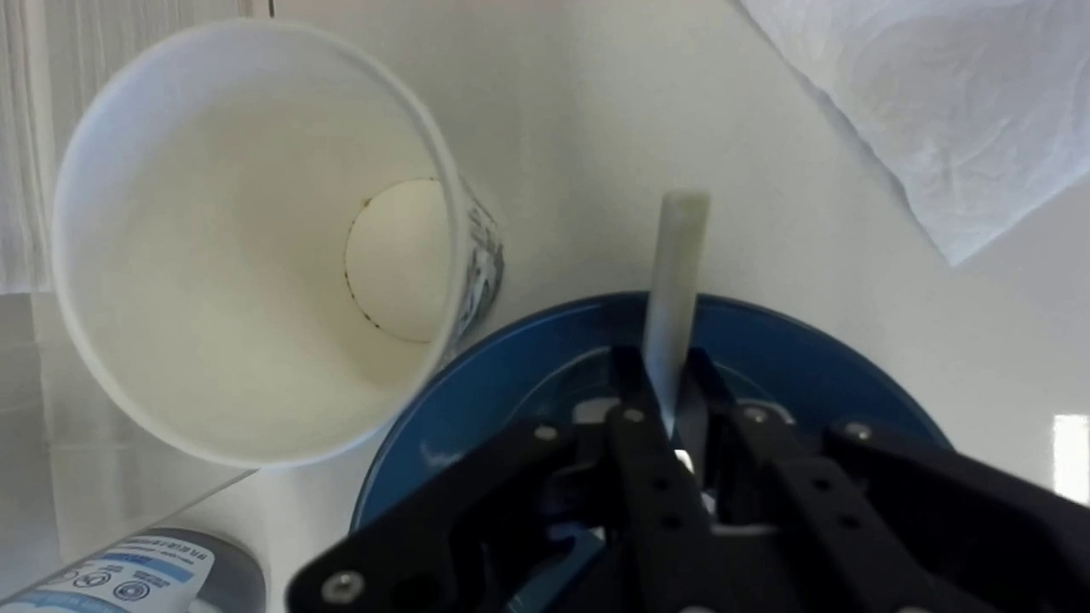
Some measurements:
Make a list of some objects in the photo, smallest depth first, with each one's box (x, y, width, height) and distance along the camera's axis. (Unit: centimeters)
- white paper cup: [53, 20, 449, 447]; 18.6 cm
- blue bowl: [351, 292, 598, 321]; 18.8 cm
- white paper towel: [741, 0, 349, 264]; 21.0 cm
- bottle with white label: [0, 528, 266, 85]; 22.8 cm

